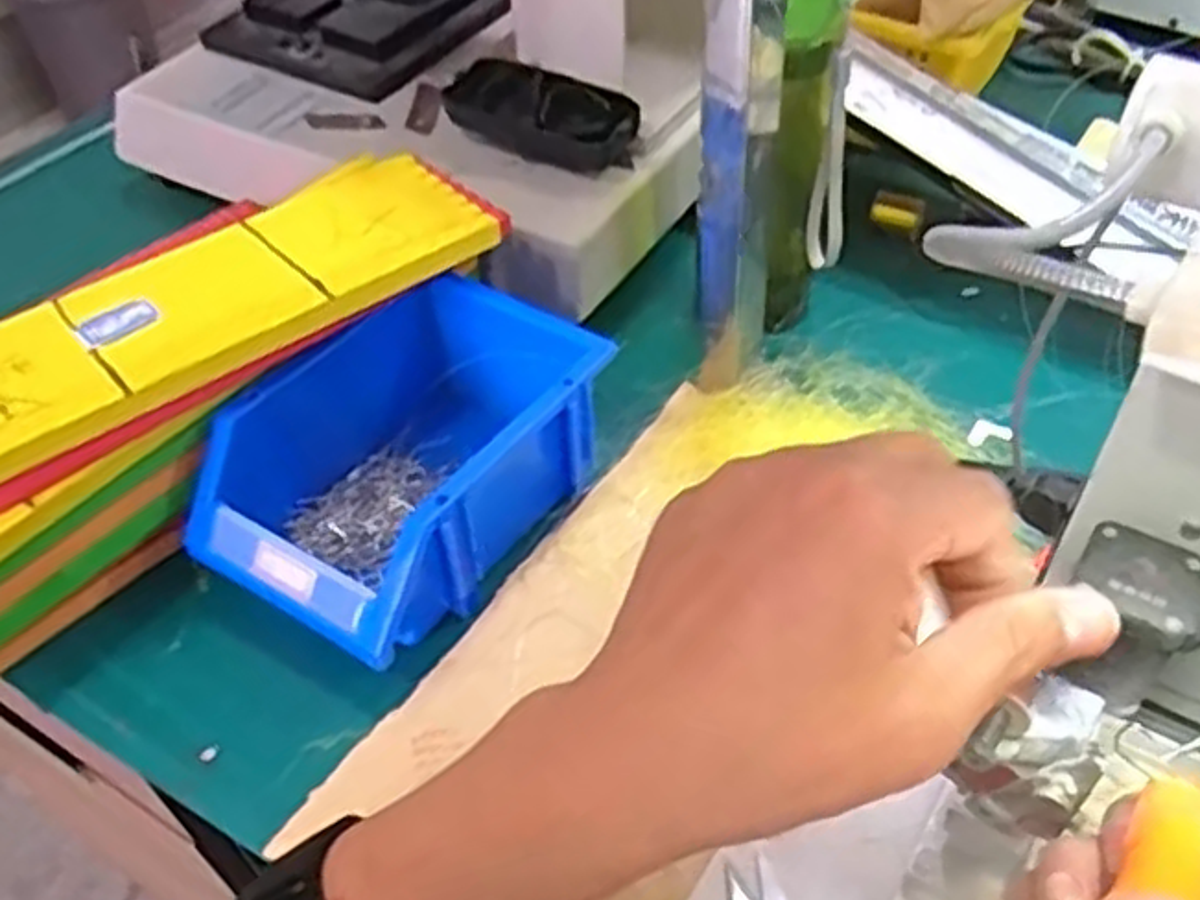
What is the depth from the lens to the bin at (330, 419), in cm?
51.7
